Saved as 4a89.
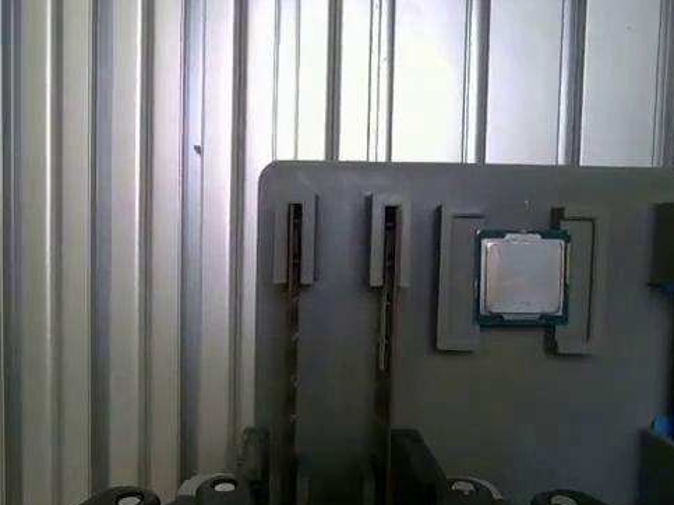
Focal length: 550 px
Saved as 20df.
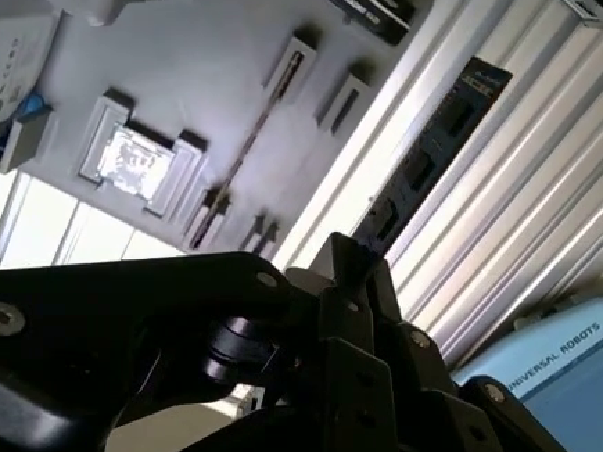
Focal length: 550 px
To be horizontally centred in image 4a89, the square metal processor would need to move left.
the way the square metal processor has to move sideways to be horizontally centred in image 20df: right.
